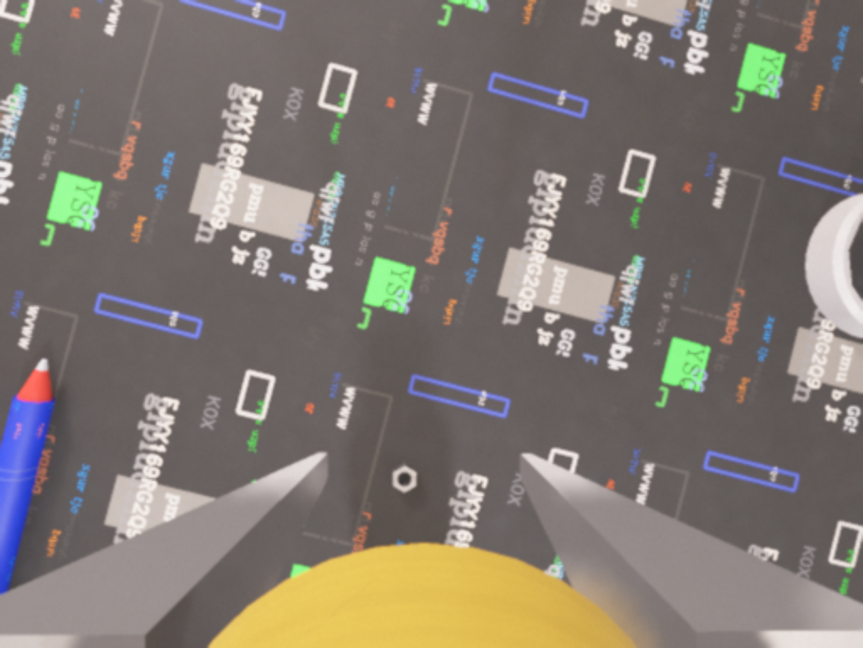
* **required lateral move for the nut:** Left.
* **viewer distance to the nut:** 9.8 inches.
* **the marker depth value:** 9.1 inches.
